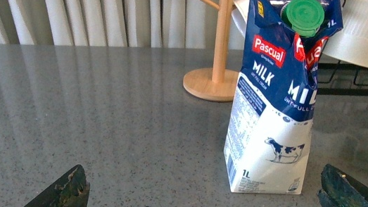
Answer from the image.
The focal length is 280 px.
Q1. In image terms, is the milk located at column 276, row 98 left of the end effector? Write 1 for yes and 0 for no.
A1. 0

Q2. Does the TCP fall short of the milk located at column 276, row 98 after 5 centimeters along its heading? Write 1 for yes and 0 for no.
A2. 1

